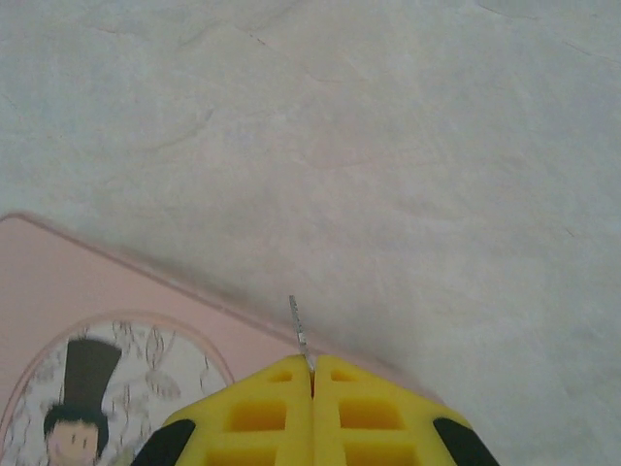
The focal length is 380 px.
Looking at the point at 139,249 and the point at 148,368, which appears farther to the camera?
the point at 139,249

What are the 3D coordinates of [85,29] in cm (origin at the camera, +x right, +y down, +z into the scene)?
(-19.3, -17.9, 33.0)

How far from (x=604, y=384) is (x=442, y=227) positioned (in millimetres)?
124

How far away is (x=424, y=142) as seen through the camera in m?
0.260

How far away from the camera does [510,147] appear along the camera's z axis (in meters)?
0.250

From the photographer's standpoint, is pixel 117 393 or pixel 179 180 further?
pixel 179 180

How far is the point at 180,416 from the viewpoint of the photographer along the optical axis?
6.6cm

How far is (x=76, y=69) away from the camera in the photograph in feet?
1.057

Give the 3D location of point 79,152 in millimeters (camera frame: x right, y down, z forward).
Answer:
(-182, -65, 303)

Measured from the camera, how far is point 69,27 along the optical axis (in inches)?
13.14

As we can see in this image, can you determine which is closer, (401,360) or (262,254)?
(401,360)

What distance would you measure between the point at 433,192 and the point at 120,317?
0.198m

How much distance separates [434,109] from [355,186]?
78 millimetres

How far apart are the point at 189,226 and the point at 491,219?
0.204 metres

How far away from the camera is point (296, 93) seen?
0.284 meters

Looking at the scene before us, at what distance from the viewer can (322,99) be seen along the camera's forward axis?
279 mm

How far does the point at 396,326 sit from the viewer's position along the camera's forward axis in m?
0.238

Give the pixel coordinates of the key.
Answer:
[299,330]
